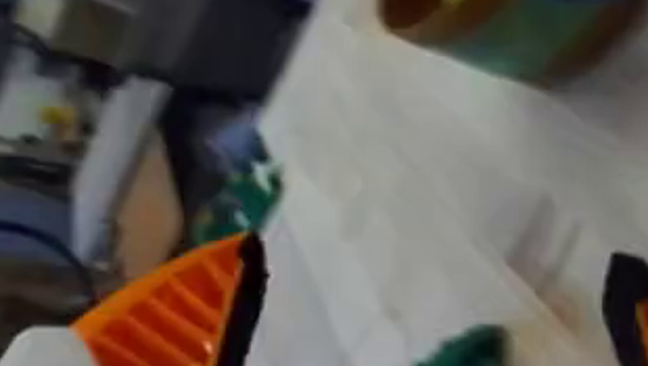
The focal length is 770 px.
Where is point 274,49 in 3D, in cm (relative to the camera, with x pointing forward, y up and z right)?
(172.0, 29.2, -10.3)

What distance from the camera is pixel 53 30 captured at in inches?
95.94

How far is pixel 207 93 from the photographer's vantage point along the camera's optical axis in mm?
1615

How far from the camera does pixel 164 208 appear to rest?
64.42 inches

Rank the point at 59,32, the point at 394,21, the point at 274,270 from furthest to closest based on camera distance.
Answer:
1. the point at 59,32
2. the point at 274,270
3. the point at 394,21

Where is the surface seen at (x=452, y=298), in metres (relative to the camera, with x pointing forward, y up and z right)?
(0.456, -0.070, 0.078)

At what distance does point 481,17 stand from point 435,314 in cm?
18.7

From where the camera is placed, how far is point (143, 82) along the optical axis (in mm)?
2460

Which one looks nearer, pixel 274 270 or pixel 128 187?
pixel 274 270

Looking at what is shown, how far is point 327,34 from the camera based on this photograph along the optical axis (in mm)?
825

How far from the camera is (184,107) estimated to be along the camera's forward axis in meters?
1.845

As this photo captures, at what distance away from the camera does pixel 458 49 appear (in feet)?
1.345

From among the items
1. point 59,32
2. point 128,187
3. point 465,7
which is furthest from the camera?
point 59,32

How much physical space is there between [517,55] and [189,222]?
1097mm

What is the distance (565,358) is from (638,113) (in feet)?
0.417

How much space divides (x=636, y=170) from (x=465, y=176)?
0.148 m

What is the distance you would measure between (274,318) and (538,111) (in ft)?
1.114

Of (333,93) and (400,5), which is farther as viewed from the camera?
(333,93)

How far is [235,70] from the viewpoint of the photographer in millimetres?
1640

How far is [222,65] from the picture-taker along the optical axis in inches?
64.76

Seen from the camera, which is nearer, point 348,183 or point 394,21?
point 394,21

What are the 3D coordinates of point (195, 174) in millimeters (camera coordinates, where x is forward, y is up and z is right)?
(1505, 15, -240)

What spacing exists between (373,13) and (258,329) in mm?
315
